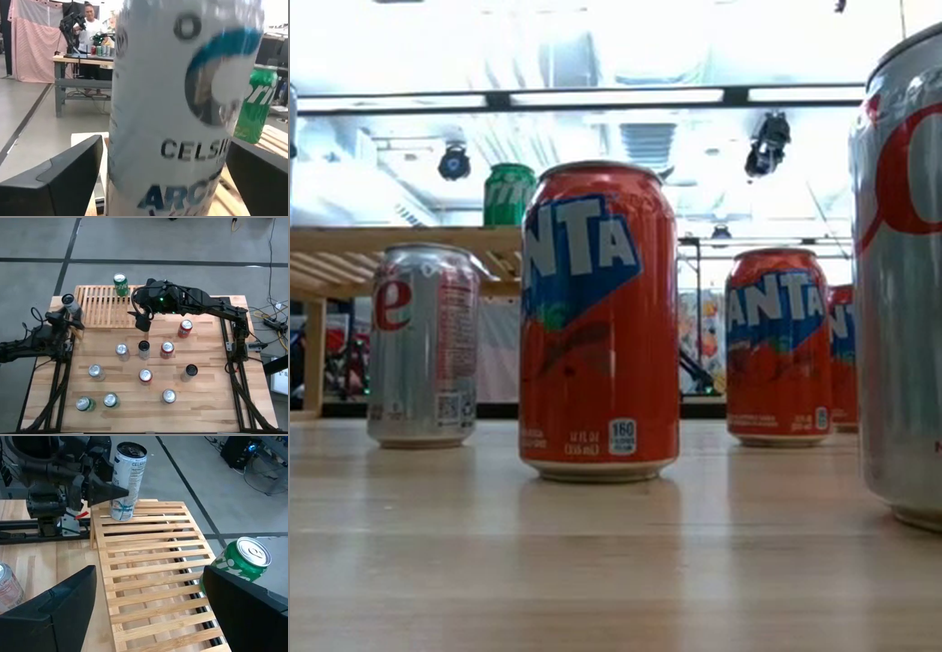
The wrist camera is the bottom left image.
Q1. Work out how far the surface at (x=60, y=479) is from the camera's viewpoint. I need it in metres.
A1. around 0.356 metres

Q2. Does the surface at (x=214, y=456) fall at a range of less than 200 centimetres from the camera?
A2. no

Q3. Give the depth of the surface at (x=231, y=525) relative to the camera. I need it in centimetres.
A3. around 226.4 centimetres

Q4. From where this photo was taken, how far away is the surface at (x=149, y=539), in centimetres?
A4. around 42.8 centimetres

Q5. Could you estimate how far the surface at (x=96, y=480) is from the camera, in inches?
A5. around 13.3 inches

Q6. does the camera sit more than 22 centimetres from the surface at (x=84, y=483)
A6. yes

